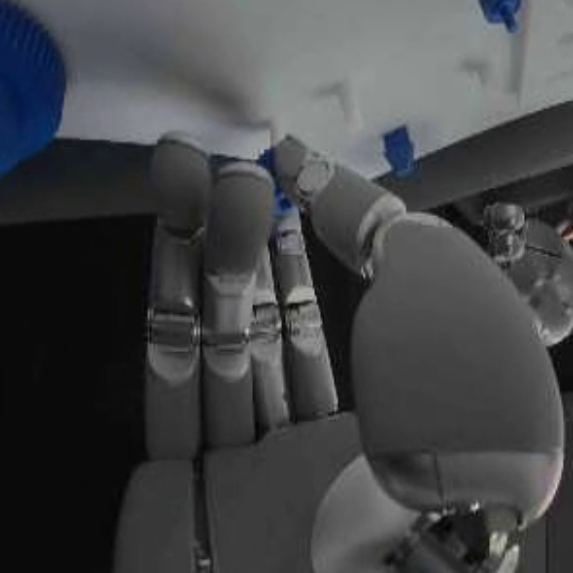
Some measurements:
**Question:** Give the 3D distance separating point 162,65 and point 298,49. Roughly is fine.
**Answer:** 5 centimeters

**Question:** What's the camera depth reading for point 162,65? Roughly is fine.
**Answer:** 8 centimeters

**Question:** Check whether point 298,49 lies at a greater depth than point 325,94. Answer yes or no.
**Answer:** no

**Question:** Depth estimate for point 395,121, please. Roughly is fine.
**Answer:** 15 centimeters

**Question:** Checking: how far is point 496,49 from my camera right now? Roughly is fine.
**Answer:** 8 centimeters

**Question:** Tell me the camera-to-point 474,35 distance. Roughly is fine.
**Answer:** 7 centimeters

